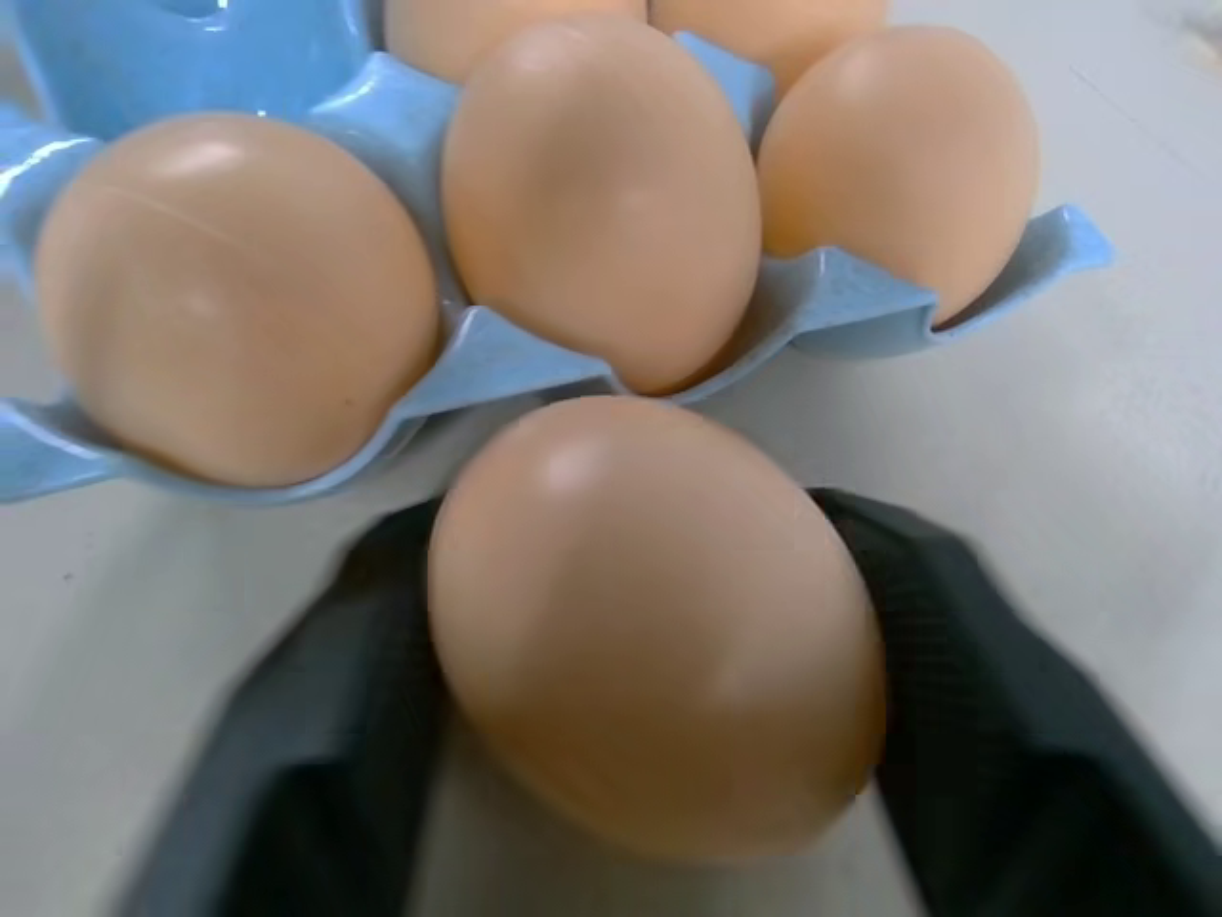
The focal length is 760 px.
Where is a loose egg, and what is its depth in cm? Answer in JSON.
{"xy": [650, 610], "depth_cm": 6.4}
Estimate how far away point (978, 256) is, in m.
0.096
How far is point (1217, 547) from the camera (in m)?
0.115
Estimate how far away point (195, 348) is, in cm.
7.0
